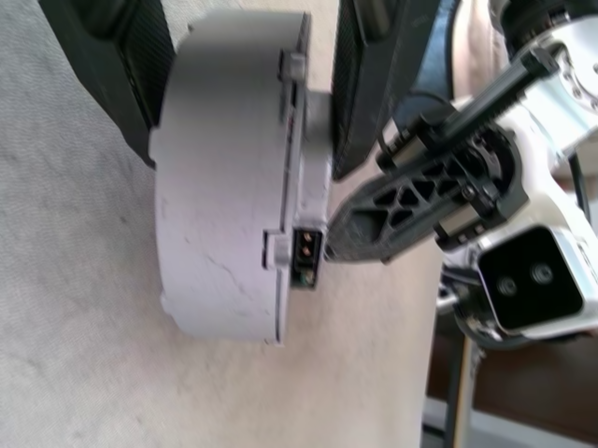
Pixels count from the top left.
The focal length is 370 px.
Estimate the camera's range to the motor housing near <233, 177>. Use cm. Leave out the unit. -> 7
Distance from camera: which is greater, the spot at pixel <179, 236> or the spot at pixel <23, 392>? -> spot at pixel <23, 392>
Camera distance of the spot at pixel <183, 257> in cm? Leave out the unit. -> 7
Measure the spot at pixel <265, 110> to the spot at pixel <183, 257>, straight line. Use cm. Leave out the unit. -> 3
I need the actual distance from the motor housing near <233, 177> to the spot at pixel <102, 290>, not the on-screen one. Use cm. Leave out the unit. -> 7
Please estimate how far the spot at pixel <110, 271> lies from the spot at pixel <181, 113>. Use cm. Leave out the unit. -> 7
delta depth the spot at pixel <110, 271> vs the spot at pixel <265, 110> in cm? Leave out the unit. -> 4
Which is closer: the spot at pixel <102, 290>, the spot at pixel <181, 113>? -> spot at pixel <181, 113>
